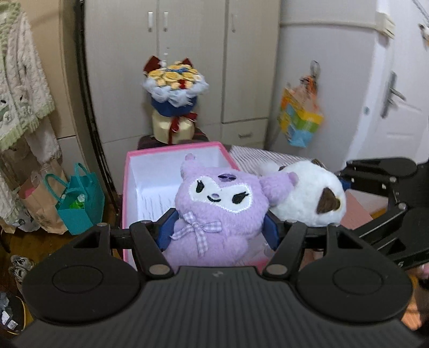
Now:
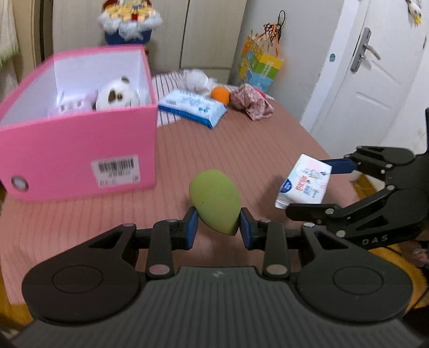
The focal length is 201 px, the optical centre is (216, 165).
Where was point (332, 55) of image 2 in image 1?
[367, 109]
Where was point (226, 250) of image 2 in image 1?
hidden
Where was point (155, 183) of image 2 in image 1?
hidden
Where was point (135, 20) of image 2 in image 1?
[184, 87]
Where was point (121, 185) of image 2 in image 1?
hidden
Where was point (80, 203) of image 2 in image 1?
hidden
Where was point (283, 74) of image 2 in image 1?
[322, 126]
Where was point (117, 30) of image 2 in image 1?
[167, 98]
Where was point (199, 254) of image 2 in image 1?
hidden
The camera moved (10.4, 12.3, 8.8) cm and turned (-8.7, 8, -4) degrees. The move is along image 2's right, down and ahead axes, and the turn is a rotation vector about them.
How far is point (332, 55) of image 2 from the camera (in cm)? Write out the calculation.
Same point in image 1: (367, 109)
Lens distortion: too large to triangulate
Depth by eye ~ 56.5 cm
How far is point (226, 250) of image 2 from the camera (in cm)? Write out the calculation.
Same point in image 1: hidden, so can't triangulate
Depth by eye ~ 19.3 cm
